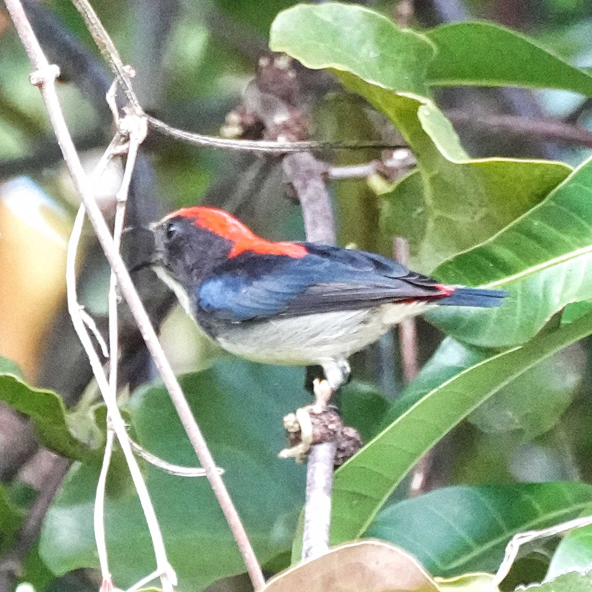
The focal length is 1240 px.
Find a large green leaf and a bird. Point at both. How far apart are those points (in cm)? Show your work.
Large green leaf: at (438, 151), depth ≈ 25.4 cm
Bird: at (290, 292), depth ≈ 30.8 cm
Difference across the image ≈ 4.2 cm
Depth difference = 30.8 − 25.4 = 5.4 cm
Total distance = √(difference across the image² + depth difference²) = √(4.2² + 5.4²) = 6.8 cm
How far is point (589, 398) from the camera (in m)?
0.297
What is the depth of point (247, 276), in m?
0.313
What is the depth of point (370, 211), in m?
0.324
